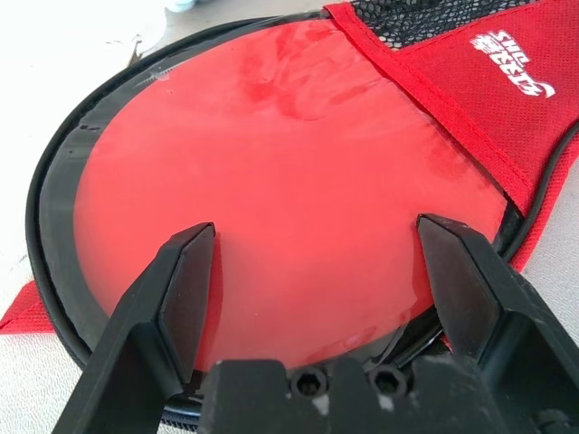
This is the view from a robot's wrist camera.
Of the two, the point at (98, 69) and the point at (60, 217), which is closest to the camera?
point at (60, 217)

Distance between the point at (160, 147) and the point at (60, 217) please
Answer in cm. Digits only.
4.7

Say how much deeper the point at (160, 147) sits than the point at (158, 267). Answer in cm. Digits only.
5.8

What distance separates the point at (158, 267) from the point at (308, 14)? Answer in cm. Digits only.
15.5

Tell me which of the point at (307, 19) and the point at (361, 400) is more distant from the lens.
point at (307, 19)

